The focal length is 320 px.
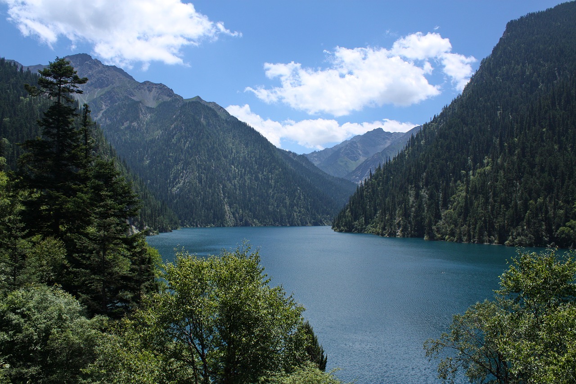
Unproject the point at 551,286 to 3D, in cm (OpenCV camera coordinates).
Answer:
(1891, 677, 2319)

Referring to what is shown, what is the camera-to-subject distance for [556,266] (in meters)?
23.3

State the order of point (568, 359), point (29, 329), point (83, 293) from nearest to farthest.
1. point (568, 359)
2. point (29, 329)
3. point (83, 293)

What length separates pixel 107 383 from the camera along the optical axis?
1958 centimetres

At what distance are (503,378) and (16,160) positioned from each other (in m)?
52.5

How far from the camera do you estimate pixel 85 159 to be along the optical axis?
39.0m

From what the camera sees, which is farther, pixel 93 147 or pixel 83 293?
pixel 93 147

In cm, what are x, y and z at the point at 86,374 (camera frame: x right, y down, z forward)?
(-1343, 1213, 2153)

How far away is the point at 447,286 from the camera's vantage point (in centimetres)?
7081

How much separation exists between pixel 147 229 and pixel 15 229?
38.1 ft

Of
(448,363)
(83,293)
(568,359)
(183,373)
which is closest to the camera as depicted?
(568,359)

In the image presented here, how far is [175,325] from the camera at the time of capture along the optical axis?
23719mm

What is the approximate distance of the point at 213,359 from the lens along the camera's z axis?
23.7 metres

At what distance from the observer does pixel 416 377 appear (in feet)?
113

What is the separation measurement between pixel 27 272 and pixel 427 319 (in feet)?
169

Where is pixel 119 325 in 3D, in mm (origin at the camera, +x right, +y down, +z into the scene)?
(-15507, 12289, 29859)

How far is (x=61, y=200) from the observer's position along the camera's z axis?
33906 mm

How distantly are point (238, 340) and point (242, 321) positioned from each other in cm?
120

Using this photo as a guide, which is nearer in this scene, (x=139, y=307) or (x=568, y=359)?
(x=568, y=359)

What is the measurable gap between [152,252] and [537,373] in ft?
185

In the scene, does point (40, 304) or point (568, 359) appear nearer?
point (568, 359)

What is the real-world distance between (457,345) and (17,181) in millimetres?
48676

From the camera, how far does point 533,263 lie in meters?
24.2
